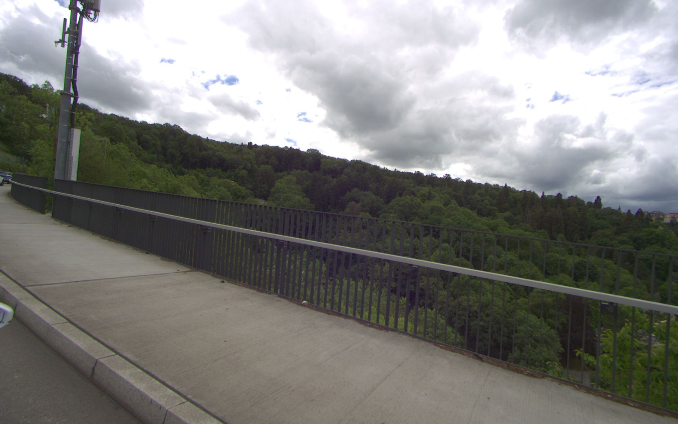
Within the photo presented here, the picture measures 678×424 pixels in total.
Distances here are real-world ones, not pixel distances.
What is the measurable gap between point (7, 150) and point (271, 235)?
340ft

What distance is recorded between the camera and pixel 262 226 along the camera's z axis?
5585 mm

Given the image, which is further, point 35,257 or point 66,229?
point 66,229

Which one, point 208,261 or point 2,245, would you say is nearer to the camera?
point 208,261

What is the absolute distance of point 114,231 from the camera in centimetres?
862

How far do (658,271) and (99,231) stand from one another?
1096 centimetres

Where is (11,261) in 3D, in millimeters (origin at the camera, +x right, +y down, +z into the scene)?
(-5406, 628, 5731)

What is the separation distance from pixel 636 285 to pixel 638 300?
150mm

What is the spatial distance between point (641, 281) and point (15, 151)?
11005cm

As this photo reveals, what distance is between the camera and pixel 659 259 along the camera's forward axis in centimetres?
306

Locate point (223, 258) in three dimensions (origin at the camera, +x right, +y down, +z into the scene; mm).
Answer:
(-2034, 609, 6049)

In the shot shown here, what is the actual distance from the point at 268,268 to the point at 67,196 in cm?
867

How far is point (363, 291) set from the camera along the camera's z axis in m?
40.8

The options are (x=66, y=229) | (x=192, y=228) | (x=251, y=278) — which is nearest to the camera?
(x=192, y=228)

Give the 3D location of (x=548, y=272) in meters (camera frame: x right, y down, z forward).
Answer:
(2.10, 0.50, 3.51)

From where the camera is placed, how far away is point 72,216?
10.6m

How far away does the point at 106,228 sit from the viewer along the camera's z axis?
8.93 m

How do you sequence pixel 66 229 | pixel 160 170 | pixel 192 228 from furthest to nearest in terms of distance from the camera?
pixel 160 170, pixel 66 229, pixel 192 228

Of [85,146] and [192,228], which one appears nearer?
[192,228]

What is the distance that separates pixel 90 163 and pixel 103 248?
21.3 meters

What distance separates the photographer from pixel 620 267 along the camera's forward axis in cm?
337

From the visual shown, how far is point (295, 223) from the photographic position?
17.3 ft

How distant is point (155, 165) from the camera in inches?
2942
